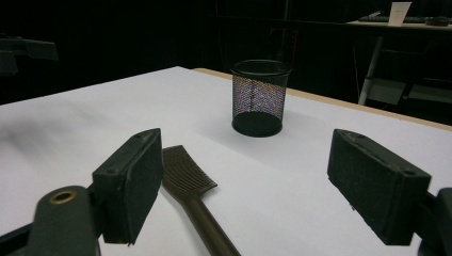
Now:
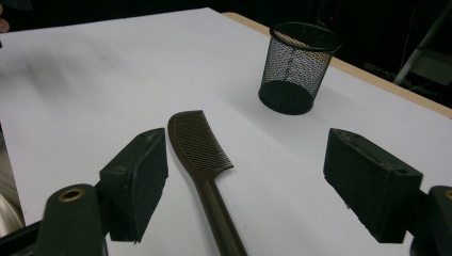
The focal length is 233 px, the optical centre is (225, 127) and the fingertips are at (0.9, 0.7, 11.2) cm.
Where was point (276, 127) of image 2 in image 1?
[253, 149]
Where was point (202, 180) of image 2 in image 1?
[188, 199]
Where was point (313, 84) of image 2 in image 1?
[278, 109]
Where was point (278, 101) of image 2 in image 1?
[250, 127]
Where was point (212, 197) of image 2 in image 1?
[200, 212]
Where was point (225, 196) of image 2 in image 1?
[213, 212]
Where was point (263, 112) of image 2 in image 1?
[239, 138]
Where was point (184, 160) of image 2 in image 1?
[170, 187]
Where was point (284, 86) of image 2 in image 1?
[252, 115]
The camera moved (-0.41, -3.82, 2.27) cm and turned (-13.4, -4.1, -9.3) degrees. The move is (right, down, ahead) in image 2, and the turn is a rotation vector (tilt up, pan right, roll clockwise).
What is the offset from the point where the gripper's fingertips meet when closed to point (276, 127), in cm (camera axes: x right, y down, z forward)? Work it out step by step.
Same point in image 1: (253, 149)
Lens distortion: small
Corrected for the turn = (253, 149) rotated by (13.4, 4.1, 9.3) degrees = (271, 100)
Shift in y = 100 - 127 = -27 px
Pixels from centre = 100 - 127 = -27 px
Depth = (focal length · move down - pixels from centre · move ahead) / shift = (233 · (-3.82) - (-27) · 2.27) / (-27) = (-890.06 - (-61.29)) / (-27) = -828.77 / (-27) = 30.7 cm
Right of the camera = (x - centre x) · depth / focal length = (276 - 225) · 30.7 / 233 = 6.7 cm
Down from the camera = (y - centre y) · depth / focal length = (127 - 127) · 30.7 / 233 = 0.0 cm
Offset = (right, down, depth) - fingertips = (6.7, 0.0, 30.7) - (0.9, 0.7, 11.2) = (5.8, -0.7, 19.5) cm
Is that point where the fingertips would close? no
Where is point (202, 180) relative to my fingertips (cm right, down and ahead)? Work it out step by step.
Same point in image 1: (188, 199)
Lens distortion: small
Corrected for the turn = (188, 199) rotated by (13.4, 4.1, 9.3) degrees = (200, 137)
Shift in y = 137 - 180 = -43 px
Pixels from centre = 137 - 127 = 10 px
Depth = (focal length · move down - pixels from centre · move ahead) / shift = (233 · (-3.82) - 10 · 2.27) / (-43) = (-890.06 - 22.7) / (-43) = -912.76 / (-43) = 21.2 cm
Right of the camera = (x - centre x) · depth / focal length = (202 - 225) · 21.2 / 233 = -2.1 cm
Down from the camera = (y - centre y) · depth / focal length = (180 - 127) · 21.2 / 233 = 4.8 cm
Offset = (right, down, depth) - fingertips = (-2.1, 4.8, 21.2) - (0.9, 0.7, 11.2) = (-3.0, 4.1, 10.0) cm
Is that point where the fingertips would close? no
